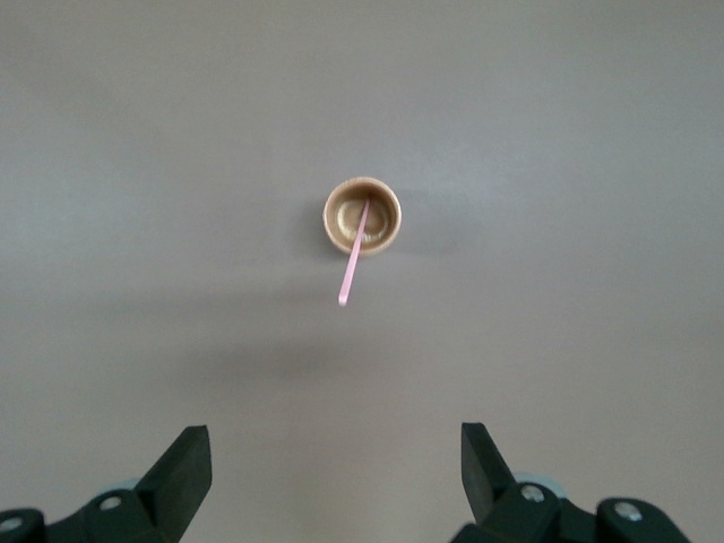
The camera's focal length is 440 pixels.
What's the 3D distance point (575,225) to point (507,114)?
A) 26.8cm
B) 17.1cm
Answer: B)
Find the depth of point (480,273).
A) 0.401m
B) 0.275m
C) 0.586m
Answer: C)
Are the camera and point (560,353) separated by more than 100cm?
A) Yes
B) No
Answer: B)
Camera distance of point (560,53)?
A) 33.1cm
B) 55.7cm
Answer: B)
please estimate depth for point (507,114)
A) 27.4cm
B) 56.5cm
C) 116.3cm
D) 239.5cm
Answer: B)
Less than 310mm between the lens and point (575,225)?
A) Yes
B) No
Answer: B)
